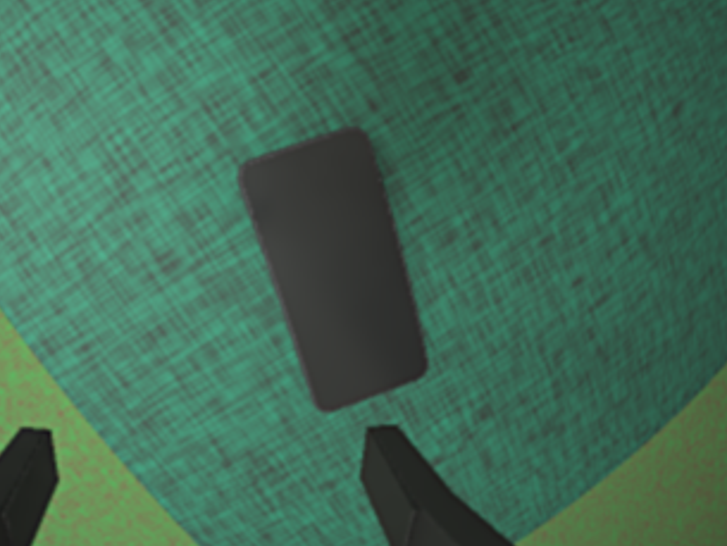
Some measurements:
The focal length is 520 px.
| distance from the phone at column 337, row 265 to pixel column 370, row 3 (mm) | 138 |
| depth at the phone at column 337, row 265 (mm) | 265 |
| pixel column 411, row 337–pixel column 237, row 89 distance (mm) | 159 |
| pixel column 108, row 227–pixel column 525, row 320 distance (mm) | 248 |
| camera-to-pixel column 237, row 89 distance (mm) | 239 |
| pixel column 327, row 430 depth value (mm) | 297 |
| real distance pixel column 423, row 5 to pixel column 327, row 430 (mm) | 243 |
